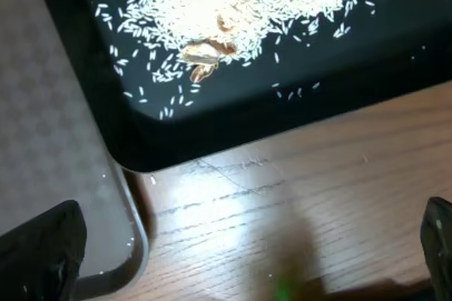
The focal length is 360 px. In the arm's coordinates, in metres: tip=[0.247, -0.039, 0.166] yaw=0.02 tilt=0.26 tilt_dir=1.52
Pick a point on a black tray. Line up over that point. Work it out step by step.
Black tray: pixel (409, 49)
Spot straight below the gripper: (242, 106)
Gap right in the picture: about 0.120 m
Gap up in the picture: about 0.044 m
Picture right, in the arm's axes = (cos(yaw), sin(yaw)) = (cos(0.02), sin(0.02)) = (1.000, 0.020)
Picture up, in the arm's axes = (-sin(yaw), cos(yaw)) = (-0.020, 1.000)
Move = gap right * picture right + gap up * picture up = 0.120 * (1.000, 0.020) + 0.044 * (-0.020, 1.000) = (0.119, 0.046) m
Goal = tip + move = (0.247, -0.039) + (0.119, 0.046) = (0.366, 0.007) m
Length of the move = sqrt(0.119^2 + 0.046^2) = 0.128 m
Lined up before moving (within 0.02 m)? 0.128 >= 0.02, so no
